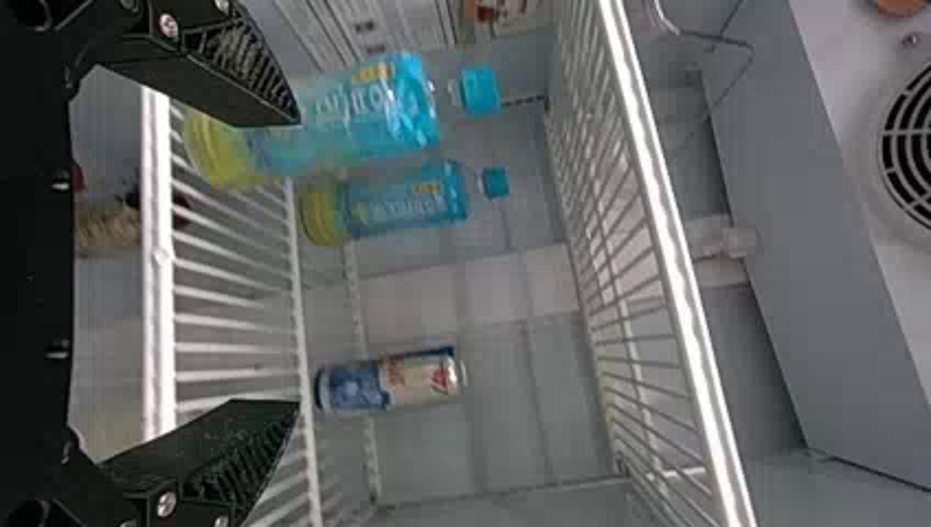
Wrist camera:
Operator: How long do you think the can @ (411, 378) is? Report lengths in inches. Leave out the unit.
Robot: 5.2
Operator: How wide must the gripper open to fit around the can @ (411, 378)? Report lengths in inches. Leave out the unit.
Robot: 1.6
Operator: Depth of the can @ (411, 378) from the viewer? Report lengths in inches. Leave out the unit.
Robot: 16.3
